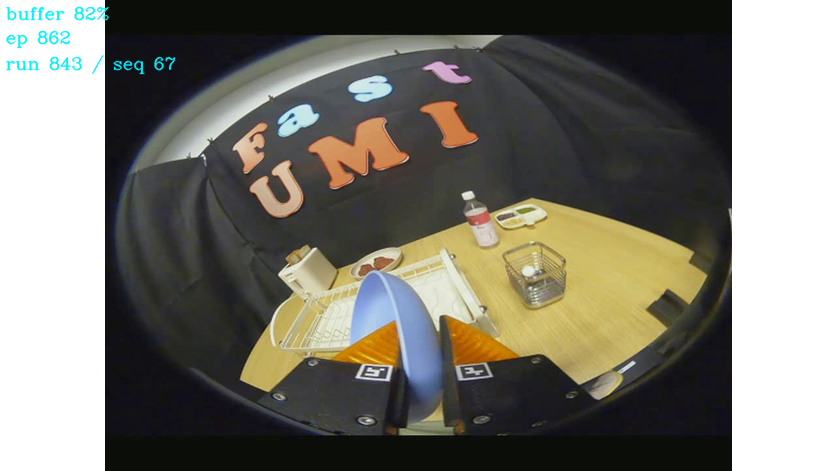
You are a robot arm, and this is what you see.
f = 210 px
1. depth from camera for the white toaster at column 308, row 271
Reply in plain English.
The distance from the camera to the white toaster at column 308, row 271 is 62.9 centimeters.
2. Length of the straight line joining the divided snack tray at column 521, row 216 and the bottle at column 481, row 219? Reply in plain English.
A string stretched from the divided snack tray at column 521, row 216 to the bottle at column 481, row 219 would measure 19.2 centimeters.
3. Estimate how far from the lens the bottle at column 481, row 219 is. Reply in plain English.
The bottle at column 481, row 219 sits 51.6 centimeters from the camera.
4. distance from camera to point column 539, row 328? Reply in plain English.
In camera coordinates, point column 539, row 328 has a depth of 24.3 centimeters.
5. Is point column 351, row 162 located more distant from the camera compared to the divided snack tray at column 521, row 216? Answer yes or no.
Yes
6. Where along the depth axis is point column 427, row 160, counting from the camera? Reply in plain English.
The depth of point column 427, row 160 is 77.7 centimeters.
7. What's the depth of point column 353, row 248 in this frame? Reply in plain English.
Along the camera's viewing axis, point column 353, row 248 is 89.5 centimeters out.
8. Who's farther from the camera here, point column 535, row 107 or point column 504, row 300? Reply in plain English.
When point column 535, row 107 and point column 504, row 300 are compared by camera distance, the farther is point column 535, row 107.
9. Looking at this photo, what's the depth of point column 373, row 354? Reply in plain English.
Looking through the camera, point column 373, row 354 is about 9.1 centimeters away.
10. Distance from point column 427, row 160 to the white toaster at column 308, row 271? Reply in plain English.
The Euclidean distance from the white toaster at column 308, row 271 to point column 427, row 160 measures 62.5 centimeters.
